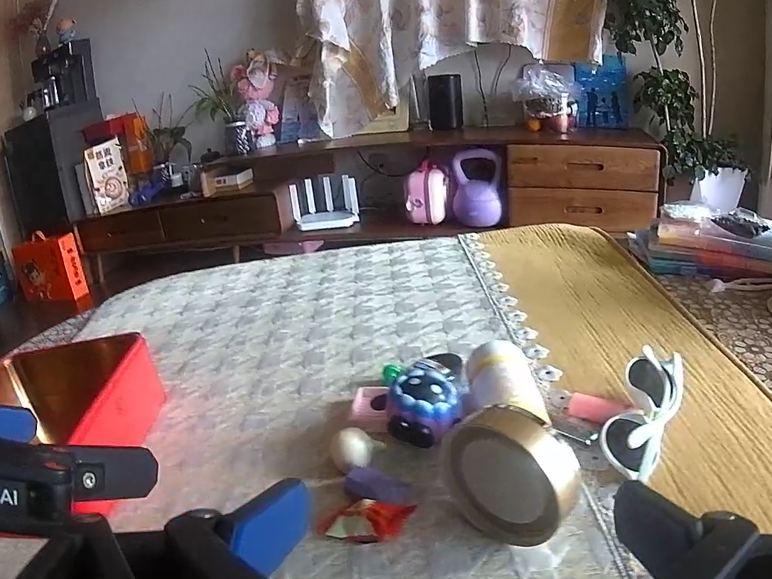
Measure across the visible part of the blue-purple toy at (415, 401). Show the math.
Physical size ~ 5.1 cm
Endpoints: (383, 404), (463, 399)
Size in the image = sqrt((463 - 383)**2 + (404 - 399)**2) = 80 px
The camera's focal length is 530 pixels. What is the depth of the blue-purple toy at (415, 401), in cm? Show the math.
Depth = focal length * physical size / size in the image = 530 * 5.1 / 80 = 33.8 cm
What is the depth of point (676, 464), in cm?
32.3
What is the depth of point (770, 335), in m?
0.465
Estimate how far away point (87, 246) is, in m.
1.986
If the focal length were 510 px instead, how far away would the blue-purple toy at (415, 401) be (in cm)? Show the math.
Depth = focal length * physical size / size in the image = 510 * 5.1 / 80 = 32.5 cm
